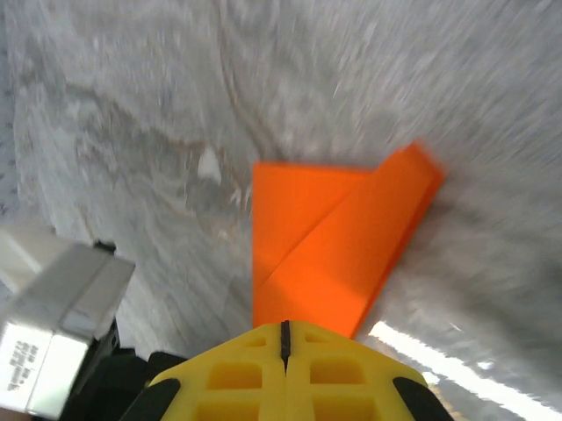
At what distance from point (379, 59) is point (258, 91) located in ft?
0.190

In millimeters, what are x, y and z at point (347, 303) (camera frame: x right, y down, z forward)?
(23, 33, 123)

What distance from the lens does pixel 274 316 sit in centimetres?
15.1

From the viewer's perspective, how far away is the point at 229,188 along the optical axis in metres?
0.170

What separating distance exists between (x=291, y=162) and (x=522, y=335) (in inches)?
3.72

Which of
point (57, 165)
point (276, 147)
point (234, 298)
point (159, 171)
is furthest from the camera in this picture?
point (57, 165)

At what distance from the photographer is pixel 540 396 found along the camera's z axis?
89mm

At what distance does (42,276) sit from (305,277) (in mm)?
88

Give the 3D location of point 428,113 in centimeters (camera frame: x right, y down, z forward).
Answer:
(4.3, -2.9, 10.1)

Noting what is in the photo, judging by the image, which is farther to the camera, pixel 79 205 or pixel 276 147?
pixel 79 205

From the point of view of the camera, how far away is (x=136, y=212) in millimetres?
248

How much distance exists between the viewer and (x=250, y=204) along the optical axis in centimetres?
16.0

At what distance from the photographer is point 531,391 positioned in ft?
0.295

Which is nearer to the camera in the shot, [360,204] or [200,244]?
[360,204]

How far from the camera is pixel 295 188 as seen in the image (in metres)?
0.136

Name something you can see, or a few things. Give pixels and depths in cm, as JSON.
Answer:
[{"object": "blurred table", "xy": [133, 105], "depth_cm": 23.6}, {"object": "paper", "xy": [325, 238], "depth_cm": 12.6}]

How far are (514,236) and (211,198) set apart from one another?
13.6 centimetres

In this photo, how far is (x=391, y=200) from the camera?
0.108m
